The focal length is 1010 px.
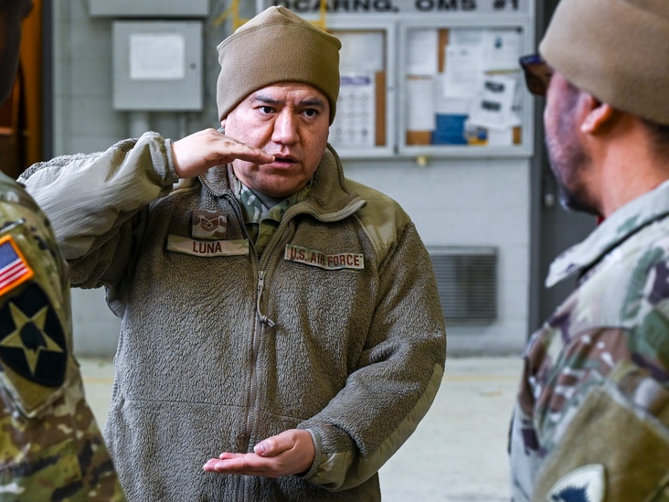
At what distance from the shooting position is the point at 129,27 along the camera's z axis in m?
5.93

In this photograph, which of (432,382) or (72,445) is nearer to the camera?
(72,445)

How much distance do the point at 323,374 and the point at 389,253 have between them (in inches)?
9.7

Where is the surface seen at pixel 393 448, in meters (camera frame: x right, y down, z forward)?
(0.10, 0.34, 1.73)

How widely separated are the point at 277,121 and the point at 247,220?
0.19m

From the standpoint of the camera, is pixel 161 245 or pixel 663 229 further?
pixel 161 245

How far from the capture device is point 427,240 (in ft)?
20.5

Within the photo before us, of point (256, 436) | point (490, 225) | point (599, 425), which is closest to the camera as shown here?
point (599, 425)

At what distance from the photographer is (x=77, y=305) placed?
6.12m

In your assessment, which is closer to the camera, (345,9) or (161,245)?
(161,245)

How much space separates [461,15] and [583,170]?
5039 mm

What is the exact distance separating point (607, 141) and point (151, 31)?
515 cm

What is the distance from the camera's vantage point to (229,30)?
239 inches

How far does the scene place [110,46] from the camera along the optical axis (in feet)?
20.0

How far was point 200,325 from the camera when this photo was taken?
1.70 m

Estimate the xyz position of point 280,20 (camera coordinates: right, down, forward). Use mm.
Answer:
(-99, -418, 1842)

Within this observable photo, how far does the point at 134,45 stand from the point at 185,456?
4.61m

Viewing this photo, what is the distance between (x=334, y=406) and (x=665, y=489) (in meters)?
0.78

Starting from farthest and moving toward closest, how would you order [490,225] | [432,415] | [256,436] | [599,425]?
[490,225] > [432,415] > [256,436] > [599,425]

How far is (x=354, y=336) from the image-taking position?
1.74 m

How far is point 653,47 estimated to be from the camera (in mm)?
1035

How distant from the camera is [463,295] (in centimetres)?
622

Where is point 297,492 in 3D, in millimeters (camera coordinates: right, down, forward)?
(-62, 403, 1692)
